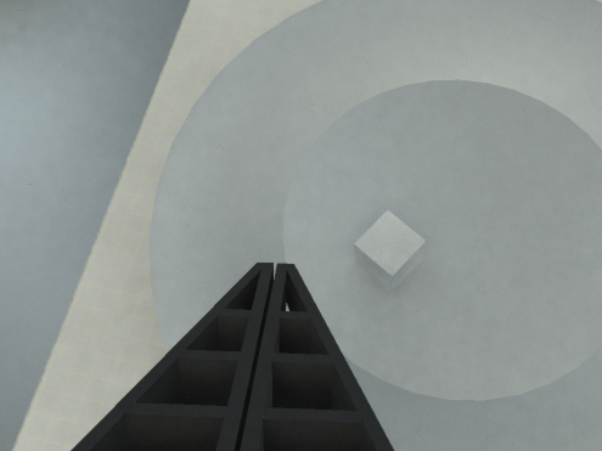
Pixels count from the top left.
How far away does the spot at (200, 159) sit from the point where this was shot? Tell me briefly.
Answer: Around 11.0 inches.
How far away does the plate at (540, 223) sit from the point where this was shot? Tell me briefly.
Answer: Around 10.2 inches.
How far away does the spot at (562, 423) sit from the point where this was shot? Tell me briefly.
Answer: Around 8.8 inches.
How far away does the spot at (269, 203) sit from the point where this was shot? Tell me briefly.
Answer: Around 10.8 inches.
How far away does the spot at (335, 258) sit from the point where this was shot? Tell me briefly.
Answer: Around 10.4 inches.
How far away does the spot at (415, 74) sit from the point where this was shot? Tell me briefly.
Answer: Around 11.6 inches.
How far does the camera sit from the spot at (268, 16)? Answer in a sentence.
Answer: The camera is 12.9 inches from the spot at (268, 16).
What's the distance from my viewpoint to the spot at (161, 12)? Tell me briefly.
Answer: 48.8 inches from the camera.
